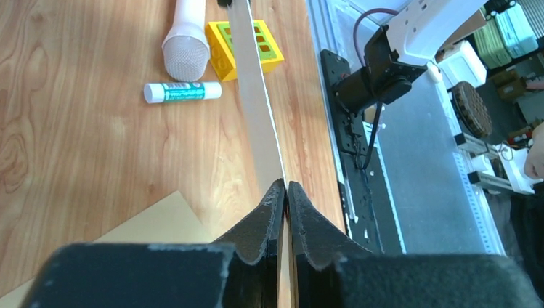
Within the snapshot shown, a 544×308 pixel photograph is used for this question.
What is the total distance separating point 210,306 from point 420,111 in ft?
2.661

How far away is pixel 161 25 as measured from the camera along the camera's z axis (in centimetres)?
36.9

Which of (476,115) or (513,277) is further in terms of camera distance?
(476,115)

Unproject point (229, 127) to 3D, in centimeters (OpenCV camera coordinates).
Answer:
(-5.0, -3.1, 37.5)

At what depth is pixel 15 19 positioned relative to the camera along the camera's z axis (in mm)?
278

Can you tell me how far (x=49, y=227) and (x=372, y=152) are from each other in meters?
0.456

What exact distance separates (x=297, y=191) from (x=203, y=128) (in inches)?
9.74

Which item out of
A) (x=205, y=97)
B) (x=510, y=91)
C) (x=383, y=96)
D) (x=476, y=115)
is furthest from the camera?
(x=510, y=91)

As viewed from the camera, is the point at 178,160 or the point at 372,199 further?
the point at 372,199

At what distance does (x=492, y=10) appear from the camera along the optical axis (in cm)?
340.2

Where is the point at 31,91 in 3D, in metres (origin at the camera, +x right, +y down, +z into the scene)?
(-0.196, -0.051, 0.265)

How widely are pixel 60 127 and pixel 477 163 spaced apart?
3.098 feet

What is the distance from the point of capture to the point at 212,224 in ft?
1.040

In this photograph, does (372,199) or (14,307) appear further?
(372,199)

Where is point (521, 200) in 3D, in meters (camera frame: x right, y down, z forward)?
(0.809, 0.150, 0.965)

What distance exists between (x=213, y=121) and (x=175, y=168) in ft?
0.249

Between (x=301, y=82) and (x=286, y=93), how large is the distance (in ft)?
0.154

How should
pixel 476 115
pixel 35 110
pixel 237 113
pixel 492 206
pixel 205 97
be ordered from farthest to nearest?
pixel 476 115, pixel 492 206, pixel 237 113, pixel 205 97, pixel 35 110

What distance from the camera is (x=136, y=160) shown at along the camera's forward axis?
11.63 inches

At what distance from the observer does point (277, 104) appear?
442 mm

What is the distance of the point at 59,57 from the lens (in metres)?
0.288

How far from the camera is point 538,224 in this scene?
0.899m

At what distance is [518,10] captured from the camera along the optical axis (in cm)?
316.5
